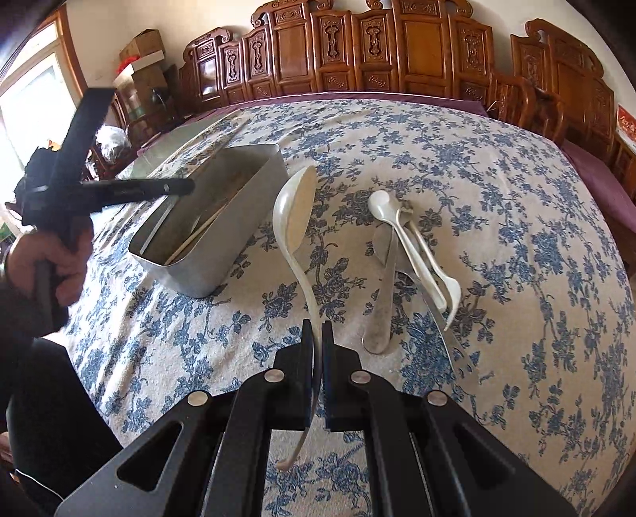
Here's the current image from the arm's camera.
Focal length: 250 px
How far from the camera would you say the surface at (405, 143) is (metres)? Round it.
0.34
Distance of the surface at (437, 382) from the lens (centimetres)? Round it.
14
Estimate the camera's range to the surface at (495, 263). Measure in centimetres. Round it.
19
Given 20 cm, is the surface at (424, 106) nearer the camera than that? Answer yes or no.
no
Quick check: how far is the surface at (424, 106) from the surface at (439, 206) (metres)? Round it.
0.41
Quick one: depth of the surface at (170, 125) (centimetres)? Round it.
137
